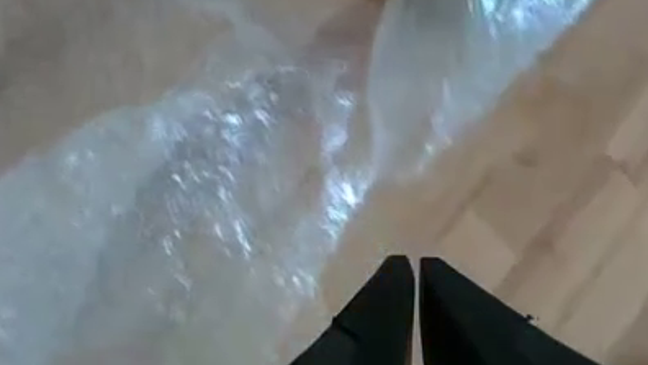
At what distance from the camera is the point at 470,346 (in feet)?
0.22

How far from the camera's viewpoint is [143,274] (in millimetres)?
255

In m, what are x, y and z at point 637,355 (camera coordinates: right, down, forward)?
(0.201, 0.112, 0.320)

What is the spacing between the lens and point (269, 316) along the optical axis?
0.27 metres

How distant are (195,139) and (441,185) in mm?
137

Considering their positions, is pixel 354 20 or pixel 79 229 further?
pixel 354 20

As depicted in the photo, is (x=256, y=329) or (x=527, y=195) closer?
(x=256, y=329)

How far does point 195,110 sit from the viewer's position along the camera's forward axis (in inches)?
10.80

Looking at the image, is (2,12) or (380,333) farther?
(2,12)

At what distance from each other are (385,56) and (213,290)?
161 millimetres

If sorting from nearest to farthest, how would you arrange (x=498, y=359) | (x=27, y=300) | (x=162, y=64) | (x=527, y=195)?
(x=498, y=359) → (x=27, y=300) → (x=162, y=64) → (x=527, y=195)

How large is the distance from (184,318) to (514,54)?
25.1 cm

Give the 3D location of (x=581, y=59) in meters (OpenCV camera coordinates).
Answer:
(0.175, -0.084, 0.347)

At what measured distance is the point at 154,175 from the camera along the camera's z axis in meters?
0.26

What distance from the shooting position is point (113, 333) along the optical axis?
248 mm

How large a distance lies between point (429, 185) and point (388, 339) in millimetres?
240

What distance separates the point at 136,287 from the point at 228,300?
42 millimetres

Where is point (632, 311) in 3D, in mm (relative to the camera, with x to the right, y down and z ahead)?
(200, 84, 325)

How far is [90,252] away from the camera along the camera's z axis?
0.25m

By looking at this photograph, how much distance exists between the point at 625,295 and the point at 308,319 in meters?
0.21

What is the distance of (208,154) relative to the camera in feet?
0.89

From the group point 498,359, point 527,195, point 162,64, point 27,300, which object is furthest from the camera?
point 527,195

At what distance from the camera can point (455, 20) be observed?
1.065ft
